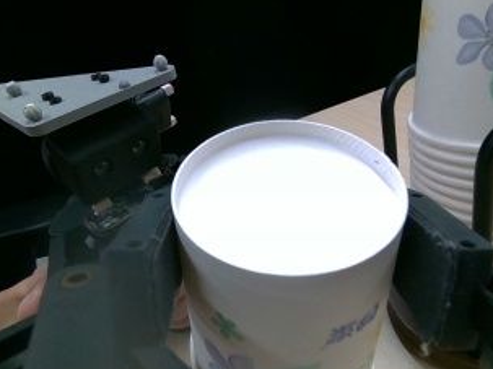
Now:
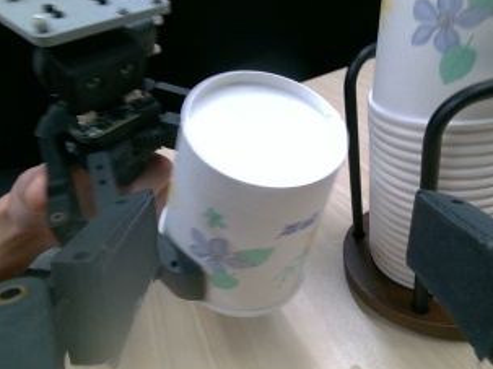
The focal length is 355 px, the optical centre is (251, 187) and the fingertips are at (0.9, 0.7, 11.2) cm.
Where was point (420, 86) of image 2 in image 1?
[469, 108]
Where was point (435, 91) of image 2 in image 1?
[487, 112]
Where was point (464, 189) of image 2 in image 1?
out of view
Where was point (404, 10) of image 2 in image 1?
[447, 28]
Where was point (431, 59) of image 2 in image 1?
[481, 78]
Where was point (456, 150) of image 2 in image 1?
out of view
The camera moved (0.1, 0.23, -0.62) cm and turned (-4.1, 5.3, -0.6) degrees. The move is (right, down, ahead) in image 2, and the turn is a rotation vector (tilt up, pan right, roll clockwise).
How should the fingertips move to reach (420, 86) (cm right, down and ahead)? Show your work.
Match in image 1: (469, 108)
Lens distortion: small
Without the rotation = (469, 108) rotated by (4.1, -5.3, 0.6) degrees = (430, 88)
Disparity in x = 430 - 420 = 10 px
Pixels from centre = 430 - 251 = 179 px
Depth = (focal length · move right - pixels from centre · move ahead) / disparity = (355 · 0.1 - 179 · (-0.62)) / 10 = (35.5 - (-110.98)) / 10 = 146.48 / 10 = 14.6 cm
Right of the camera = (x - centre x) · depth / focal length = (420 - 251) · 14.6 / 355 = 7.0 cm
Down from the camera = (y - centre y) · depth / focal length = (86 - 187) · 14.6 / 355 = -4.2 cm
Offset = (right, down, depth) - fingertips = (7.0, -4.2, 14.6) - (0.9, 0.7, 11.2) = (6.1, -4.9, 3.4) cm
Would closing now pinch that exact spot? no
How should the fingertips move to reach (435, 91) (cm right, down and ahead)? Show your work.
Match in image 1: (487, 112)
Lens distortion: small
Without the rotation = (487, 112) rotated by (4.1, -5.3, 0.6) degrees = (447, 92)
Disparity in x = 447 - 435 = 12 px
Pixels from centre = 447 - 251 = 196 px
Depth = (focal length · move right - pixels from centre · move ahead) / disparity = (355 · 0.1 - 196 · (-0.62)) / 12 = (35.5 - (-121.52)) / 12 = 157.02 / 12 = 13.1 cm
Right of the camera = (x - centre x) · depth / focal length = (435 - 251) · 13.1 / 355 = 6.8 cm
Down from the camera = (y - centre y) · depth / focal length = (91 - 187) · 13.1 / 355 = -3.5 cm
Offset = (right, down, depth) - fingertips = (6.8, -3.5, 13.1) - (0.9, 0.7, 11.2) = (5.9, -4.2, 1.9) cm
Would closing now pinch that exact spot? no
